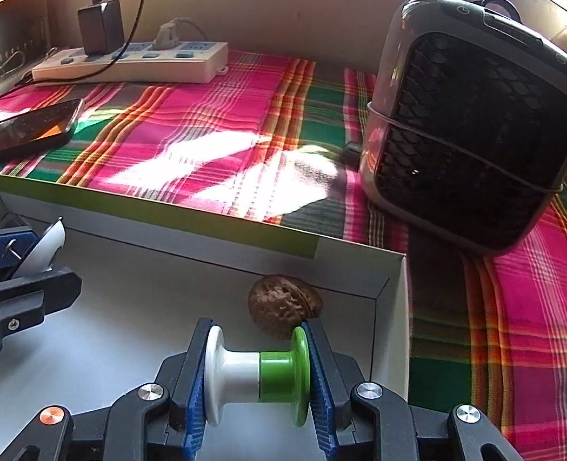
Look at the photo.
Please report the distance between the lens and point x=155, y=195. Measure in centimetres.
19.1 cm.
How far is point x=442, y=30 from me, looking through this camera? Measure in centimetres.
11.7 cm.
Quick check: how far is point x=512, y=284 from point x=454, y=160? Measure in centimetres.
9.4 cm.
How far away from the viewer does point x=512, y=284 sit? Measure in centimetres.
17.5 cm.
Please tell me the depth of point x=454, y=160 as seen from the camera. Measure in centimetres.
15.0 cm.
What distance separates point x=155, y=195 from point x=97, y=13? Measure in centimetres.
27.1 cm.
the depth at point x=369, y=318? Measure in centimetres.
14.8 cm.
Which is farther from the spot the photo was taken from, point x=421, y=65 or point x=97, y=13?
Point x=97, y=13.
